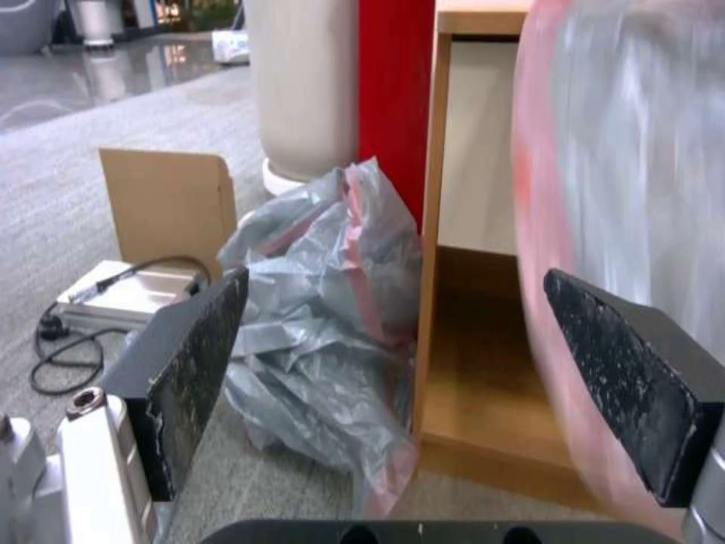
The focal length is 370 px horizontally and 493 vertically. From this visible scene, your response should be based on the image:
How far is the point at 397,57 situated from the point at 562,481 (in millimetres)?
635

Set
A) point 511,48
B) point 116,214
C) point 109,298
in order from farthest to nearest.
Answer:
1. point 116,214
2. point 109,298
3. point 511,48

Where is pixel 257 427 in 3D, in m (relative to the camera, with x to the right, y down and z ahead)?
(-0.139, 0.153, 0.489)

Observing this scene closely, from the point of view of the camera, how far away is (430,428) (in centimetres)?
47.9

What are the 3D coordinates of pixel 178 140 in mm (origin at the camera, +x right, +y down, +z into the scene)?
(-844, -463, 1692)

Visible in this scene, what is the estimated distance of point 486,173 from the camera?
34.6cm

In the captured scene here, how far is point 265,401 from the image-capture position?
478mm

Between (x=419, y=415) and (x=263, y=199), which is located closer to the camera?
(x=419, y=415)

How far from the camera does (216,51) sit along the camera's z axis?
3.426 meters

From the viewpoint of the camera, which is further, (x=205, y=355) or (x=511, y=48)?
(x=511, y=48)

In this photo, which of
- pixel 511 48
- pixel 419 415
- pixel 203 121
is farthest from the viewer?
pixel 203 121

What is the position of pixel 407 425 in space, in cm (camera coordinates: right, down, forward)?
(6.1, 15.2, 49.4)

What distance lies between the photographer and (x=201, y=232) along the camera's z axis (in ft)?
2.663

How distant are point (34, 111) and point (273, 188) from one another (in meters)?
1.932

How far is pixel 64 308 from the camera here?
0.715 meters

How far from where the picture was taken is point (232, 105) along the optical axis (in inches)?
85.86

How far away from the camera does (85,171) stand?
4.562 ft

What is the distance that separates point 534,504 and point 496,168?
33.0 cm

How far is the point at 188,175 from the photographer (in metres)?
0.780

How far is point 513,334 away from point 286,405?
1.239 feet

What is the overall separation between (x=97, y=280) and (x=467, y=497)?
774 mm

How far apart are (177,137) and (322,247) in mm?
1498

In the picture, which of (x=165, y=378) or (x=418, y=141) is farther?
(x=418, y=141)
